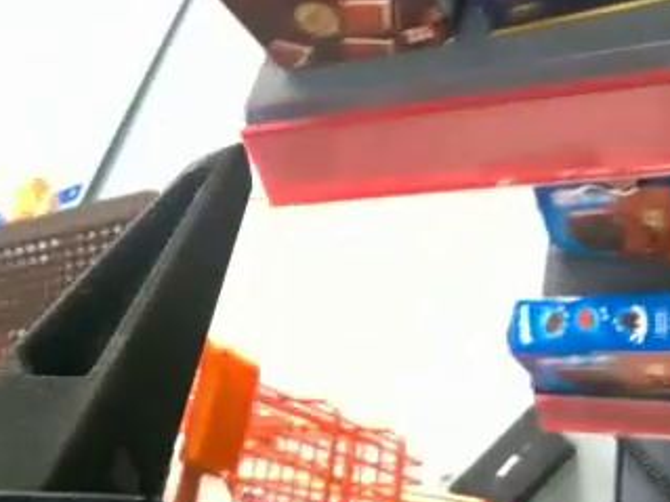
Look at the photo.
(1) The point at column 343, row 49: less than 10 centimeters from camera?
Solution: No.
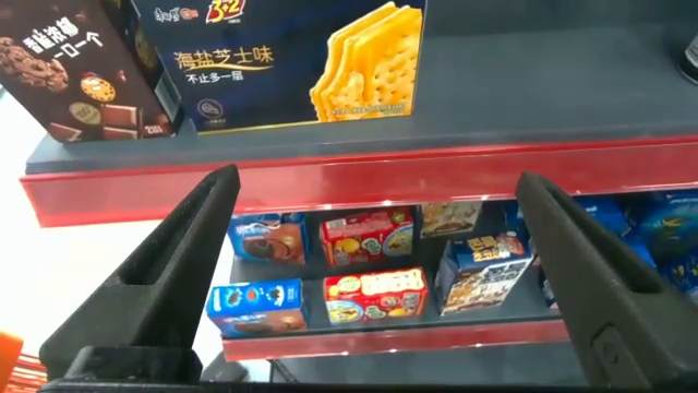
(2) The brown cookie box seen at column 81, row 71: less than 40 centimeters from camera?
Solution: Yes.
